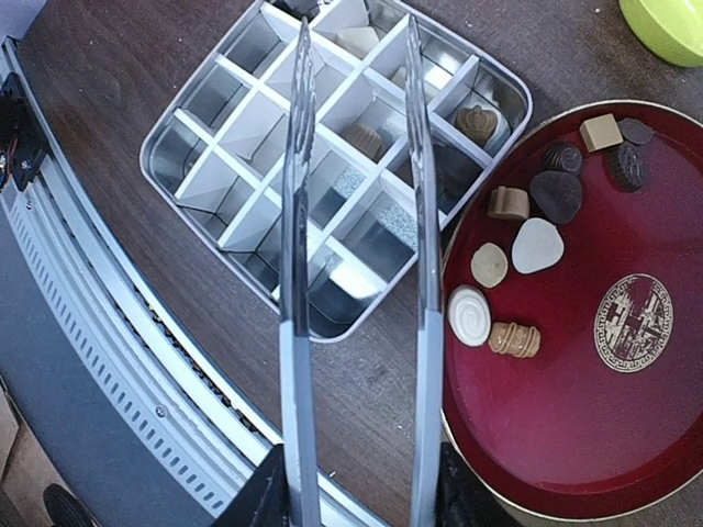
From the lens, the spot at pixel [134, 56] is about 0.28 m away.
Weighing the spot at pixel [87, 148] against the spot at pixel [512, 348] for camera distance, the nearer is the spot at pixel [512, 348].
Ranking the spot at pixel [130, 187] and the spot at pixel [561, 69] by depth, the farther comes out as the spot at pixel [130, 187].
The spot at pixel [100, 224] appears at a camera distance of 0.29 m.
The spot at pixel [165, 255] appears at a camera distance of 0.27 m.
The direct distance between the spot at pixel [134, 56] and the spot at pixel [512, 348] works out to 0.40 m.
